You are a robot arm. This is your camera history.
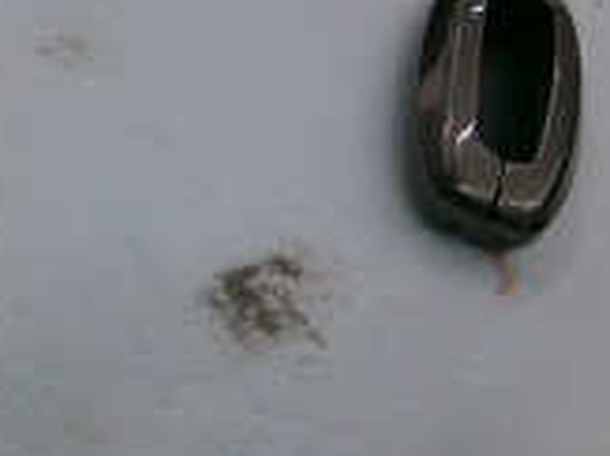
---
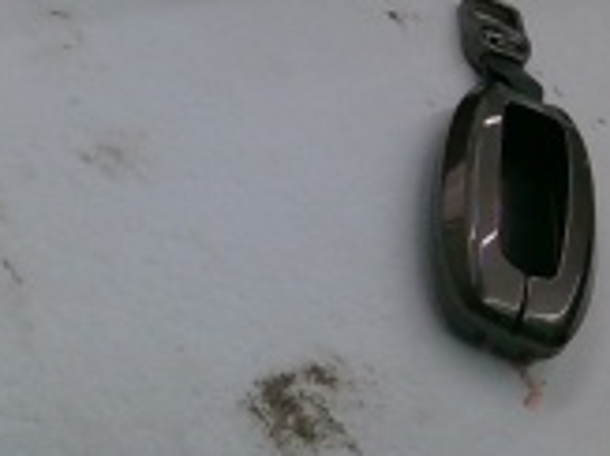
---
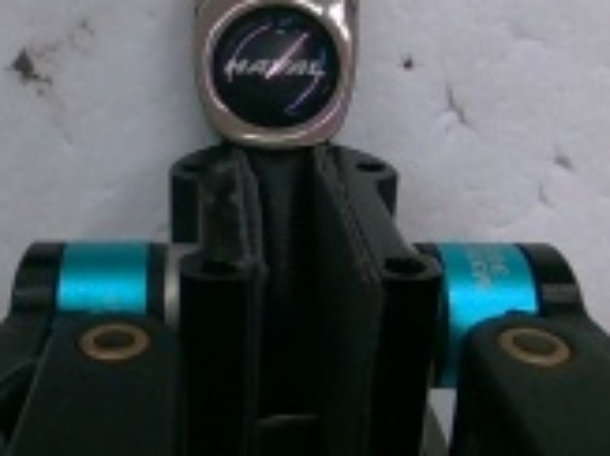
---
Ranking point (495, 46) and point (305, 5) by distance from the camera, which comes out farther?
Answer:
Point (495, 46) is the more distant one.
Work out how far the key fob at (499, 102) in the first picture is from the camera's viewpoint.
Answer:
Maybe 197 mm.
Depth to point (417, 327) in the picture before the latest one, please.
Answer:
191 mm from the camera.
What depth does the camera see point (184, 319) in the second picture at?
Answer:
Point (184, 319) in the second picture sits about 169 mm away.
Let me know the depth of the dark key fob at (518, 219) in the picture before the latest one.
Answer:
I'd estimate 209 mm.
